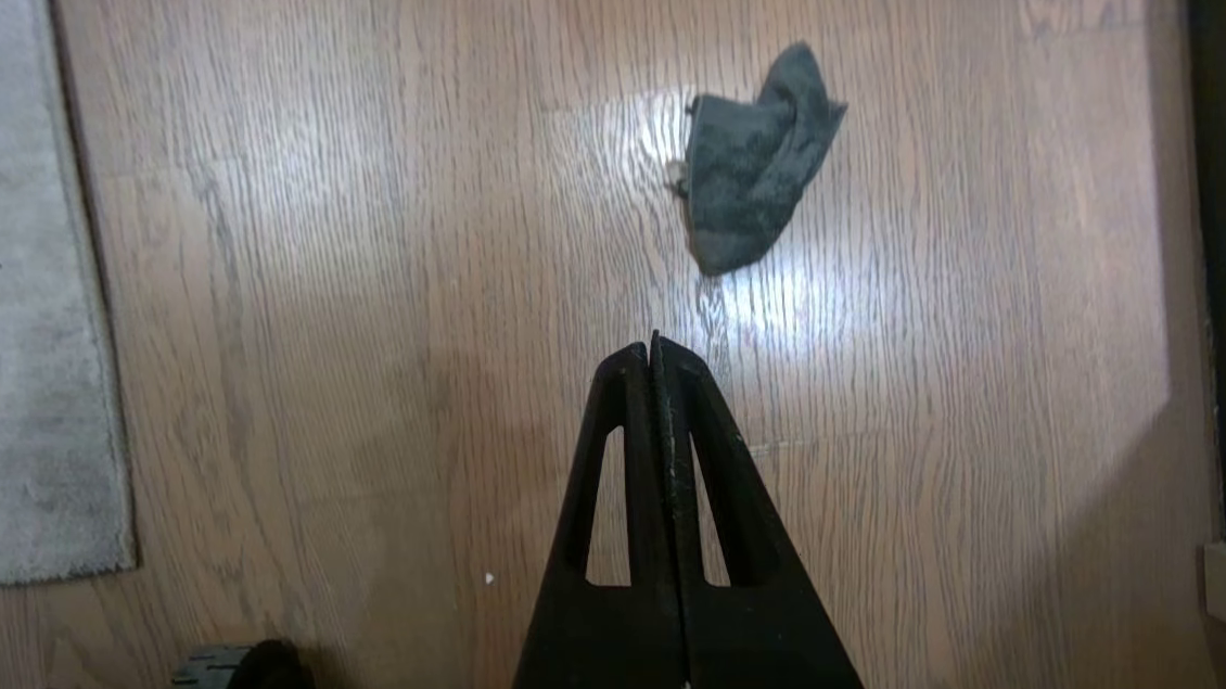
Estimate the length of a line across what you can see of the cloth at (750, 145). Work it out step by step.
Physical size ≈ 10.4 cm
Edge pixels: (725, 98), (790, 220)
Size in the image = √((790 − 725)² + (220 − 98)²) = 138 px
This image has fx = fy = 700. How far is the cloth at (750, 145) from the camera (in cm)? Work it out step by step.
Depth = focal length × physical size ÷ size in the image = 700 × 10.4 ÷ 138 = 52.8 cm
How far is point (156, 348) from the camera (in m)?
0.601
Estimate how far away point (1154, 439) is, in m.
0.565
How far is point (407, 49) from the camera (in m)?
0.573
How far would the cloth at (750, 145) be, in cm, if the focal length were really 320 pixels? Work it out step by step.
Depth = focal length × physical size ÷ size in the image = 320 × 10.4 ÷ 138 = 24.1 cm
